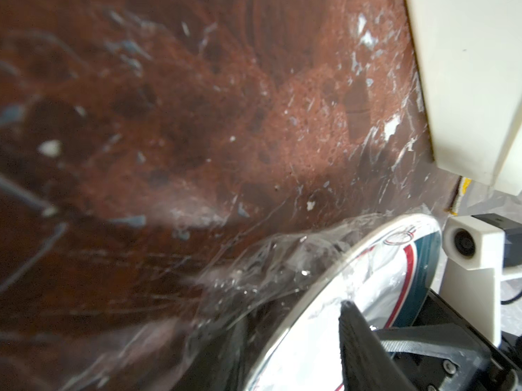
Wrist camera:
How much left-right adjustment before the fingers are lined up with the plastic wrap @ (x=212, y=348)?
Left 23 mm
